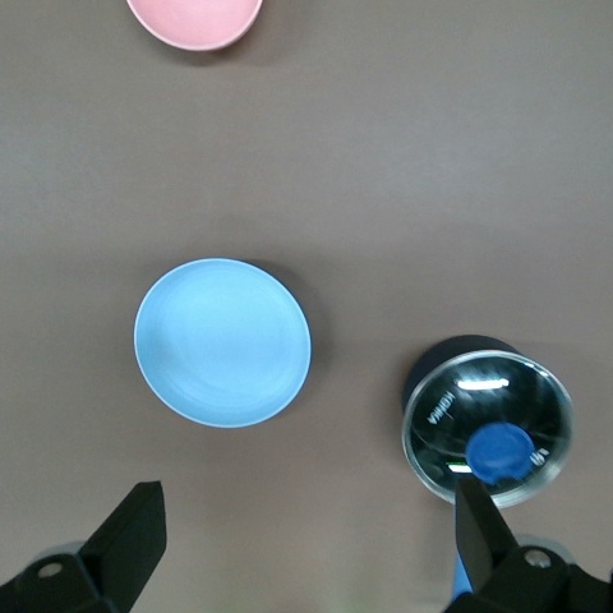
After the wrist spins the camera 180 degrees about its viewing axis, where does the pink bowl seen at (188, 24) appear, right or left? Right
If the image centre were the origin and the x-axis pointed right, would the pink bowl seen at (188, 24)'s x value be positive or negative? Negative
